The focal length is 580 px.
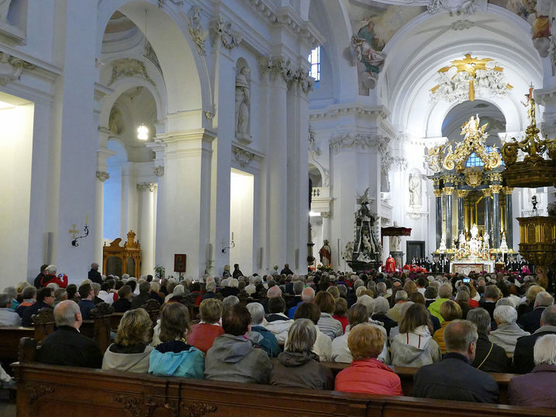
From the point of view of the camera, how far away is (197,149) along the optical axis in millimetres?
14220

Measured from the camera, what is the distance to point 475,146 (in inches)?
1283

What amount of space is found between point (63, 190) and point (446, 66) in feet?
87.5

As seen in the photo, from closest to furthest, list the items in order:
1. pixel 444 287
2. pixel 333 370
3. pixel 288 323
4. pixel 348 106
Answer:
pixel 333 370
pixel 288 323
pixel 444 287
pixel 348 106

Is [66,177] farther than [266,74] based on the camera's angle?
No

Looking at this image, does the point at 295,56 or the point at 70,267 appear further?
the point at 295,56

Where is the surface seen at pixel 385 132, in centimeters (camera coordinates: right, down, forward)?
(525, -371, 2826)

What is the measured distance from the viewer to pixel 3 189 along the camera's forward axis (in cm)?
958

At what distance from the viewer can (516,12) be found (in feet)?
84.5

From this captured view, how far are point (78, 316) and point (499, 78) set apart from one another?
32691mm

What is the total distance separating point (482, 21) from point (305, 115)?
14.3 metres

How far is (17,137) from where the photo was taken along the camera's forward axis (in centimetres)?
960

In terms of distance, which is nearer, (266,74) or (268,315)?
(268,315)

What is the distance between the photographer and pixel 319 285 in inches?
421

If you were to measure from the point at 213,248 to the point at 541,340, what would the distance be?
38.8 feet

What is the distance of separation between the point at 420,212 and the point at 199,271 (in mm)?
22690

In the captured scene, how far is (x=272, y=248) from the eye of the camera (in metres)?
17.0

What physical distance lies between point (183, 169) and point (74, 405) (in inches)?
443

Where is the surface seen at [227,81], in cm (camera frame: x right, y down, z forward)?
(-130, -330, 1528)

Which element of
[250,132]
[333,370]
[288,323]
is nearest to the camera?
[333,370]

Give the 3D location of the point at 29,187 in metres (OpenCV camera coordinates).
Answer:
(-3.94, -0.33, 9.42)

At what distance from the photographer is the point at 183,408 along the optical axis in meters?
3.15

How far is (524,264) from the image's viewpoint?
81.1 feet
